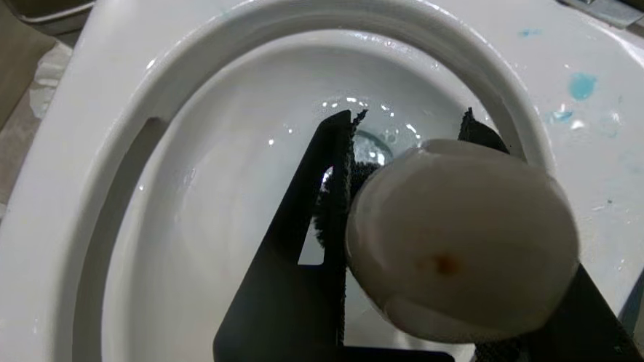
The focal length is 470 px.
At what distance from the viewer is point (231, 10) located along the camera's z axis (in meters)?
0.295

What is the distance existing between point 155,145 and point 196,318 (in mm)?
154

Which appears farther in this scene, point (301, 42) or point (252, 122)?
point (252, 122)

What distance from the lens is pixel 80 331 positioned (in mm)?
322

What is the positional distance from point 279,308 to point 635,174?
293 mm

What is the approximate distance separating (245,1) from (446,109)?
0.578 ft

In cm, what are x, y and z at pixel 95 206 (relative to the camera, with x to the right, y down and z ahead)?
(-14.1, 1.6, 30.9)

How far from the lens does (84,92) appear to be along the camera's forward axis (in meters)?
0.297

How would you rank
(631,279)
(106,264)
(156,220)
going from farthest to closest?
(156,220)
(106,264)
(631,279)

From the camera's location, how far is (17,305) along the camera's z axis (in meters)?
0.293

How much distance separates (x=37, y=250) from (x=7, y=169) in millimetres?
526

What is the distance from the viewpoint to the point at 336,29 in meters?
0.351

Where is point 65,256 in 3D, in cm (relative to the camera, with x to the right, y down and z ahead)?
(-15.3, 4.5, 29.7)

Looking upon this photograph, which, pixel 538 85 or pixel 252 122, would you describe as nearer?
pixel 538 85

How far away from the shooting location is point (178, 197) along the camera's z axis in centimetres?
39.7

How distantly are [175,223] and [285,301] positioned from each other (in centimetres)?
34.1

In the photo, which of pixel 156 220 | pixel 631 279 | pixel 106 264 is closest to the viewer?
pixel 631 279

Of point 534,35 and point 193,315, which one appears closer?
point 534,35

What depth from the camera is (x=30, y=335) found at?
292 millimetres

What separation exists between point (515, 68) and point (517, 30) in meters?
0.025

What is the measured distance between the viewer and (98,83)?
297mm

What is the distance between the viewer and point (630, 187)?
0.284 m

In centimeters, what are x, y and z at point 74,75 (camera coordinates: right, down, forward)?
(-15.0, -6.5, 29.7)
